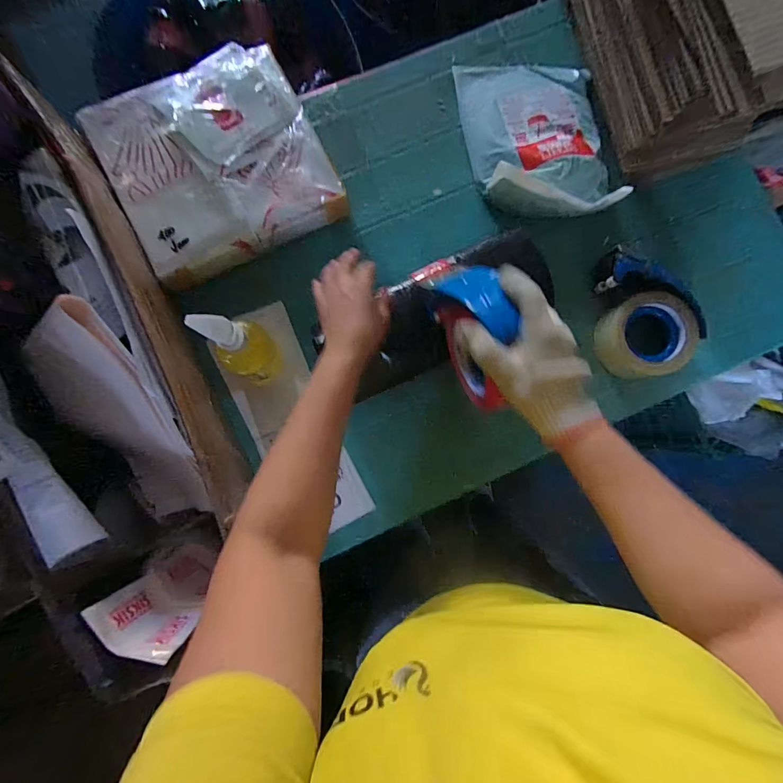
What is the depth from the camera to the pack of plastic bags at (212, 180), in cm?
48.5
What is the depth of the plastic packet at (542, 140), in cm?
52.5
